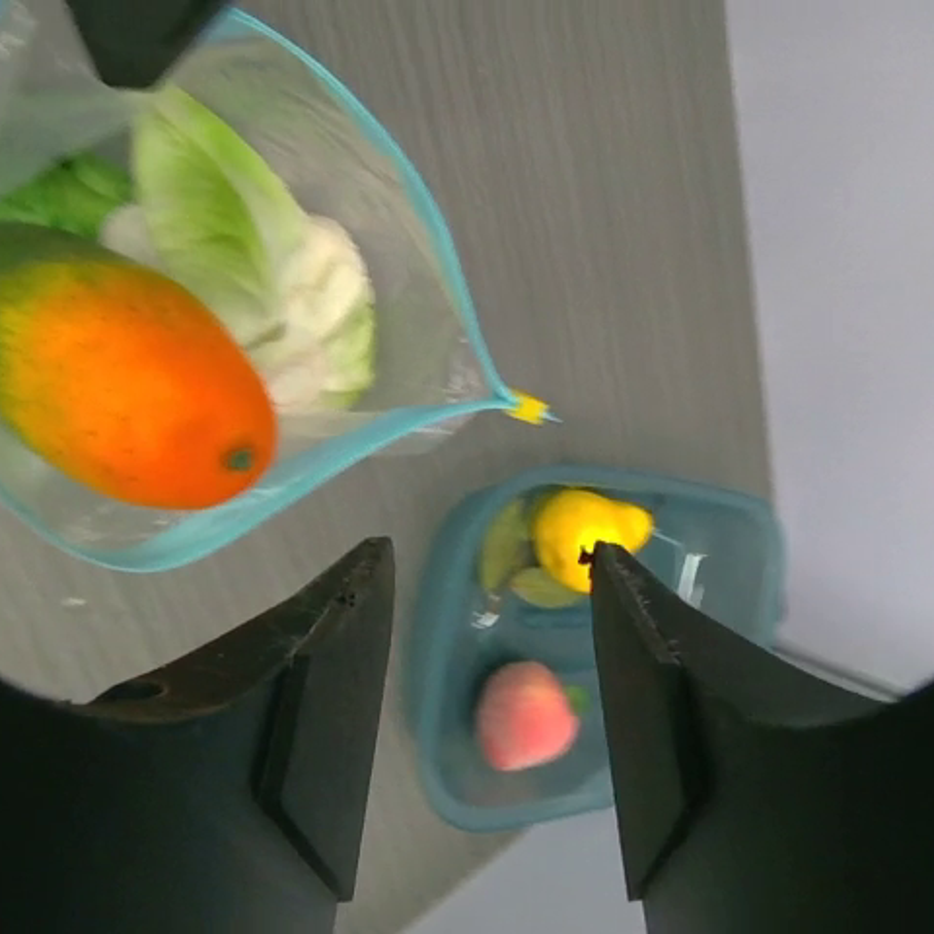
The width of the red fruit at (x=524, y=718) is 2.8 inches.
The red fruit at (x=524, y=718) sits 20.8 inches from the camera.
In camera coordinates, the yellow fruit at (x=574, y=520) has a depth of 21.5 inches.
